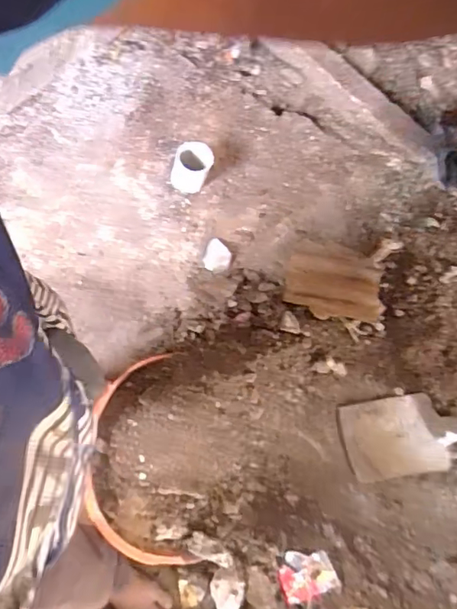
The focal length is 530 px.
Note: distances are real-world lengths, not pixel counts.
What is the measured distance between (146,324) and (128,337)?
57mm

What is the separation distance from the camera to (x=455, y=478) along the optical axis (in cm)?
131.9

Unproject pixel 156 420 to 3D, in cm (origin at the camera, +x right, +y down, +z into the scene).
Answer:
(-17.1, 24.4, 117.6)

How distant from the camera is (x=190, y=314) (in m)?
1.372

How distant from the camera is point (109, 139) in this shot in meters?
1.401

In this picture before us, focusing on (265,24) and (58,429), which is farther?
(58,429)

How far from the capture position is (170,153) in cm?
141.8

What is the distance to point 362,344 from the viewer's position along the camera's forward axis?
1.361 m

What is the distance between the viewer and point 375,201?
4.735 feet

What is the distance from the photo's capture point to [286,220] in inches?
57.12

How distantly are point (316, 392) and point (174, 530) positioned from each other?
0.456m

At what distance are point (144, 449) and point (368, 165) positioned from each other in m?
0.913

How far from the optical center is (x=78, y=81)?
1384mm

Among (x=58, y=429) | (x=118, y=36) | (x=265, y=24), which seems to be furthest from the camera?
(x=118, y=36)

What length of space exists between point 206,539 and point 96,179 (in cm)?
91.5

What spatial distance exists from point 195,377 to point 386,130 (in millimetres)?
804

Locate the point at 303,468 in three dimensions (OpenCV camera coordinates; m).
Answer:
(0.156, 0.369, 1.323)

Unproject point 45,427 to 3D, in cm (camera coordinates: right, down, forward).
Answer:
(-11.1, 7.1, 30.8)

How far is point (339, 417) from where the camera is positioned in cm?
135.6

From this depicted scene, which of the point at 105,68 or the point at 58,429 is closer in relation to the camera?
the point at 58,429

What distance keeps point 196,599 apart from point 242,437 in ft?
1.169

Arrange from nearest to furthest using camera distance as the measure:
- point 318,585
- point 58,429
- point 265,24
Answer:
point 265,24
point 58,429
point 318,585
